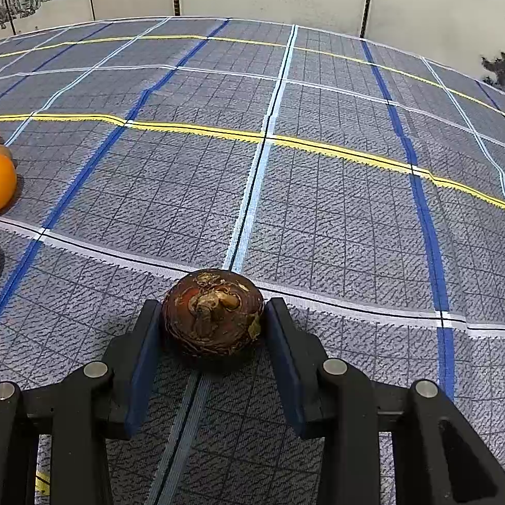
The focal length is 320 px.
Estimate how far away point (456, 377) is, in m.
0.10
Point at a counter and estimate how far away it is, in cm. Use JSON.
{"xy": [318, 185], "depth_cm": 17.4}
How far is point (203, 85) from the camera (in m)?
0.26
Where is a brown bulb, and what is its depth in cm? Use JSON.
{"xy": [212, 314], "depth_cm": 10.4}
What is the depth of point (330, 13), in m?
0.61
